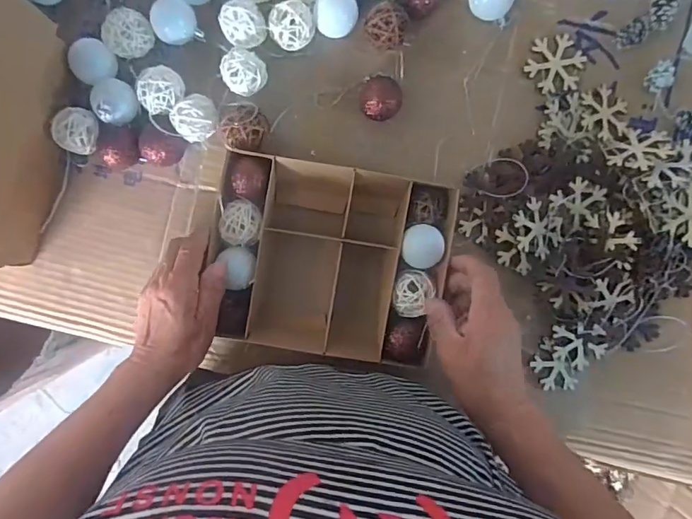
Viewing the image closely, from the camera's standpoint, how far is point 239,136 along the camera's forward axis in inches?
15.40

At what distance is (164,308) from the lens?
1.177 ft

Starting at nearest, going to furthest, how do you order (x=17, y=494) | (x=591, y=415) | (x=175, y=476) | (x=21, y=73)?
(x=175, y=476)
(x=17, y=494)
(x=21, y=73)
(x=591, y=415)

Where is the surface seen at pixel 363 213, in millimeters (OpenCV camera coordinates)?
(16, -42, 423)

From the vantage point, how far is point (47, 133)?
38.3 cm

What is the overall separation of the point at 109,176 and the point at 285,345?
230mm

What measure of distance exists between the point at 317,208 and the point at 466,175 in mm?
143

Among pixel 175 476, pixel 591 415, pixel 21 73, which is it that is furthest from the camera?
pixel 591 415

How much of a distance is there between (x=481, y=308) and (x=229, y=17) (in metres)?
0.315

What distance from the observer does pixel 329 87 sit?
42.7cm

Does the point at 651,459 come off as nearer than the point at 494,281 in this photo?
No

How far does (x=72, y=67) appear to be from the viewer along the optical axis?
0.395 m

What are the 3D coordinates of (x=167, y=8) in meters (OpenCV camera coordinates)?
(-0.155, -0.218, 0.396)

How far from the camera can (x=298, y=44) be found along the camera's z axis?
405 millimetres

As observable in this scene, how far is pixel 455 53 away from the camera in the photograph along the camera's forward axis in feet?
1.399

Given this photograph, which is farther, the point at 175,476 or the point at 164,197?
the point at 164,197

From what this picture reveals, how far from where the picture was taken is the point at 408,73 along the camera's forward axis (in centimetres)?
42.9

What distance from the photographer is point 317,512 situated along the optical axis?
188mm

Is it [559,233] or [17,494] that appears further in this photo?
[559,233]

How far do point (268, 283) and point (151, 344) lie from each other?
0.115 m

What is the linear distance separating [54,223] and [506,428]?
42.5cm

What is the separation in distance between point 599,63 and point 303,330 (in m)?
0.372

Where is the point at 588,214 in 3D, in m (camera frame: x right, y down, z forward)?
(0.221, -0.041, 0.430)
